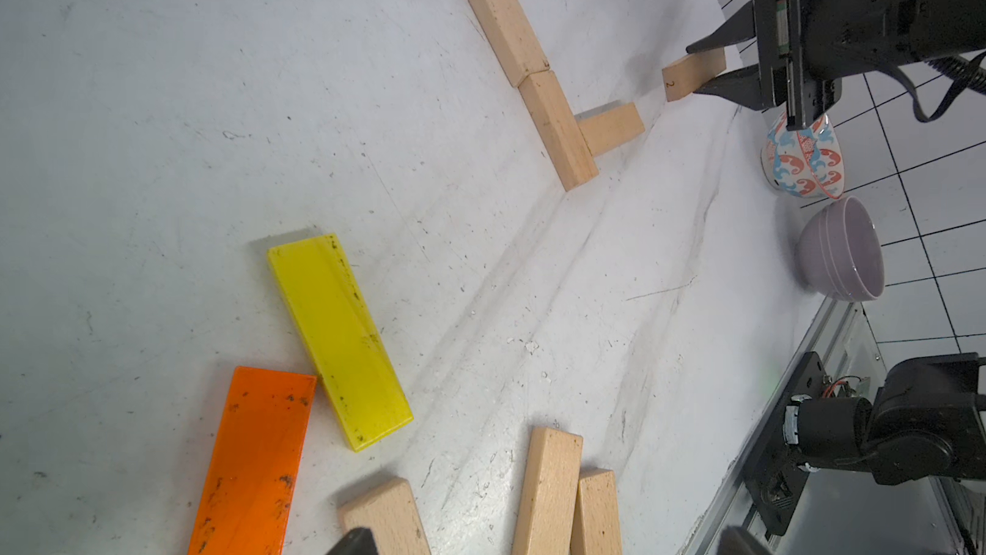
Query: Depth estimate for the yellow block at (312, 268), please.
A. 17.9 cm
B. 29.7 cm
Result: A
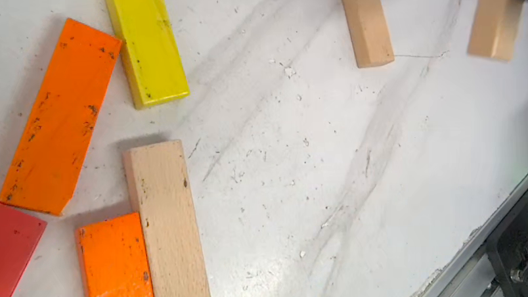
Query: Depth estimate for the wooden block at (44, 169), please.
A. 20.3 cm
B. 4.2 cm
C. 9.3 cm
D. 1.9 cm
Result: A
